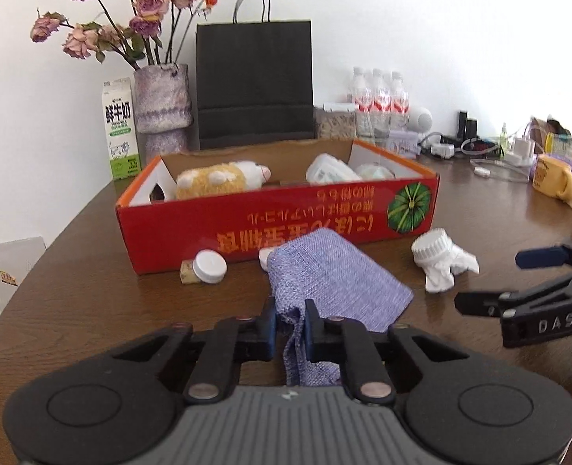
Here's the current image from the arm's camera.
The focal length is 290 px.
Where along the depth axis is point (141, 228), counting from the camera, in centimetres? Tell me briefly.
23.9 cm or so.
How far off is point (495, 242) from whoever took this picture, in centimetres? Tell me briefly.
Looks like 29.7 cm.
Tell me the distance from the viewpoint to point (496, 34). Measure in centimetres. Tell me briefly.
69.7 cm from the camera.
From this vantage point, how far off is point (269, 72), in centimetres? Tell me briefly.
Looks like 56.9 cm.
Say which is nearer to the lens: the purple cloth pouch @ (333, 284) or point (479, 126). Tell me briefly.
The purple cloth pouch @ (333, 284) is nearer.
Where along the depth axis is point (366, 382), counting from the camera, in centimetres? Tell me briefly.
Point (366, 382) sits about 6.1 cm away.
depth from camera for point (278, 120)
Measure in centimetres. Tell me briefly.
About 61.6 cm from the camera.
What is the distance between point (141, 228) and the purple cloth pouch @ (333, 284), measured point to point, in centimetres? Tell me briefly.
It comes to 17.0 cm.
